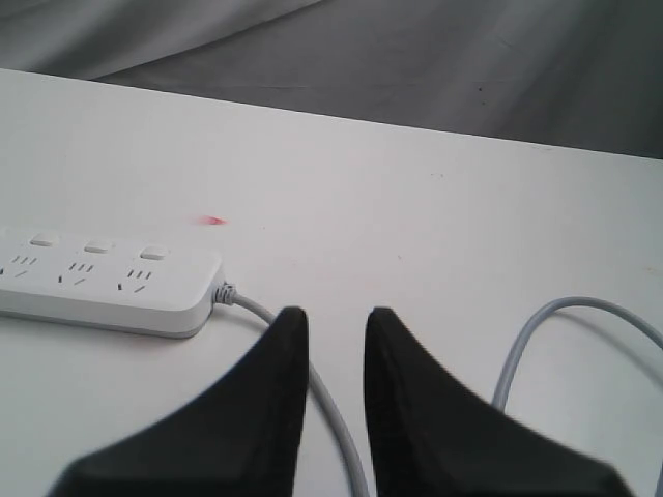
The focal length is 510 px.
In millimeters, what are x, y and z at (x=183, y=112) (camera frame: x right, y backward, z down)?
(-197, -687, -155)

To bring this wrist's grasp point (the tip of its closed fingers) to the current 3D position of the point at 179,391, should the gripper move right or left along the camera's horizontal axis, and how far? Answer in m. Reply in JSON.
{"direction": "left", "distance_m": 0.095}

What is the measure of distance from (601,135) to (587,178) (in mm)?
701

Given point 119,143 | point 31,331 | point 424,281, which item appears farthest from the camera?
point 119,143

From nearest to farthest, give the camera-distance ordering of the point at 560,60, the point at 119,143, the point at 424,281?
the point at 424,281
the point at 119,143
the point at 560,60

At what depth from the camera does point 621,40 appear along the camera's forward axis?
1078 mm

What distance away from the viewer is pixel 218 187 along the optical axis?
0.526 meters

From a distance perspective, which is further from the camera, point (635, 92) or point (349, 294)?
point (635, 92)

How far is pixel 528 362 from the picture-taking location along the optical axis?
355 mm

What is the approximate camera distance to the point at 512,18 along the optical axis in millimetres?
1093

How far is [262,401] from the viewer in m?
0.075

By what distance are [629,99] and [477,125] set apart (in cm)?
32.3

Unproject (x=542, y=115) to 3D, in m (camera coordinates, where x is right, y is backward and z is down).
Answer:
(0.490, -1.192, -0.261)

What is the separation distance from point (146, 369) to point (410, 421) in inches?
11.71

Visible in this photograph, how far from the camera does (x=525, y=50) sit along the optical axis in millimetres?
1122

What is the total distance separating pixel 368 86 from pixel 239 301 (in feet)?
3.105

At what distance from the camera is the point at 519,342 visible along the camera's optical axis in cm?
36.9

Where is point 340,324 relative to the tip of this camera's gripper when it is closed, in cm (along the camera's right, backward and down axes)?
(0.5, -25.3, 3.7)

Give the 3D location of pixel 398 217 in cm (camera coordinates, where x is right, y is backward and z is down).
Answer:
(6.6, -49.9, -1.0)

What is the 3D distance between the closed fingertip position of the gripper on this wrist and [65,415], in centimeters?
24.9

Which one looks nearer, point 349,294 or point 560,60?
point 349,294

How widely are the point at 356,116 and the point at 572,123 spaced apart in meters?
0.500

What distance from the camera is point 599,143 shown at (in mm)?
1203

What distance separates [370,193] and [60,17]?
3.445ft

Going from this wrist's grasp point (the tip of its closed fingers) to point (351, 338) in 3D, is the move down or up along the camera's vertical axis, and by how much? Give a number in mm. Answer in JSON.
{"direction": "down", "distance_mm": 45}

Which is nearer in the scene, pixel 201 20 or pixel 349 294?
pixel 349 294

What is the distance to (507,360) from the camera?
13.98 inches
